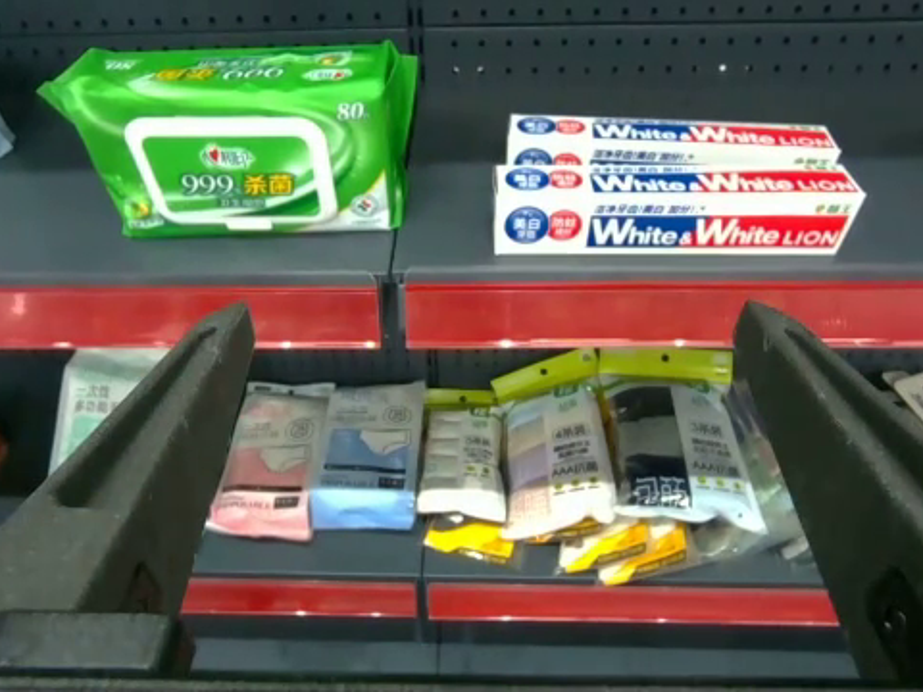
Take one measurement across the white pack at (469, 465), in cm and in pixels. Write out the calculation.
Real span ≈ 8.8 cm
Edges: (424, 465), (498, 465)
Apparent span = 498 − 424 = 74 px
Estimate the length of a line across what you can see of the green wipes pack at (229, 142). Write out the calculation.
Real span ≈ 10.6 cm
Edges: (227, 51), (231, 231)
Apparent span = √((231 − 227)² + (231 − 51)²) = 180 px
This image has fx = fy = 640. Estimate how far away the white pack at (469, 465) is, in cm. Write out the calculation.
Depth = focal length × real span ÷ apparent span = 640 × 8.8 ÷ 74 = 76.1 cm
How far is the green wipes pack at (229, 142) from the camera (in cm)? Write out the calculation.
Depth = focal length × real span ÷ apparent span = 640 × 10.6 ÷ 180 = 37.7 cm
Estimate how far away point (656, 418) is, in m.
0.711
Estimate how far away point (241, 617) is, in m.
0.743
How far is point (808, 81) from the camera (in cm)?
57.6
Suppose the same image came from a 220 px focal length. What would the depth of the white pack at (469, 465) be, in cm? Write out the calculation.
Depth = focal length × real span ÷ apparent span = 220 × 8.8 ÷ 74 = 26.2 cm
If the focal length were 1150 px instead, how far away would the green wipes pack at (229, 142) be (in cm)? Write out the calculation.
Depth = focal length × real span ÷ apparent span = 1150 × 10.6 ÷ 180 = 67.7 cm
